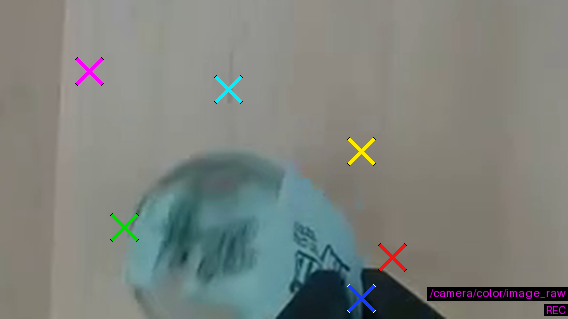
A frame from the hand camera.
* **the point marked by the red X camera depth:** 0.269 m
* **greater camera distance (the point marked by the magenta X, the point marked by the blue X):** the point marked by the magenta X
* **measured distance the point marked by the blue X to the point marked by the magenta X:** 0.219 m
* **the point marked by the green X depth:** 0.276 m
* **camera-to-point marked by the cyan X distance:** 0.276 m
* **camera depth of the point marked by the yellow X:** 0.272 m
